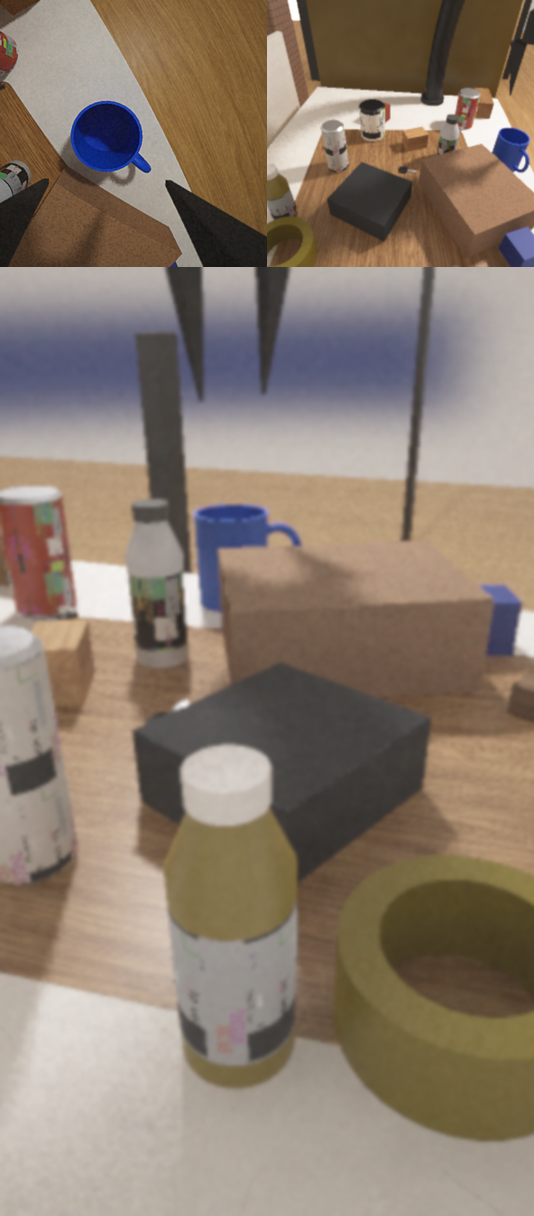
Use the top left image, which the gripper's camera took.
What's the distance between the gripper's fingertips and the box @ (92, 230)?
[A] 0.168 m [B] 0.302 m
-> A
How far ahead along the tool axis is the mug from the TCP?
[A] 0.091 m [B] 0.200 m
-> B
